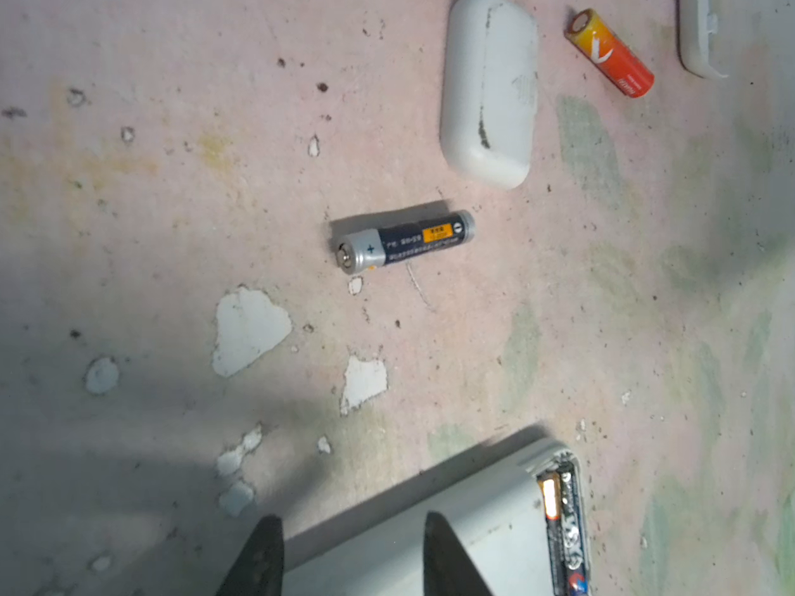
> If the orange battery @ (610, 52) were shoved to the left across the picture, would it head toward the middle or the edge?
The middle
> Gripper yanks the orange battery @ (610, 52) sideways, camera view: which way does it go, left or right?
Left
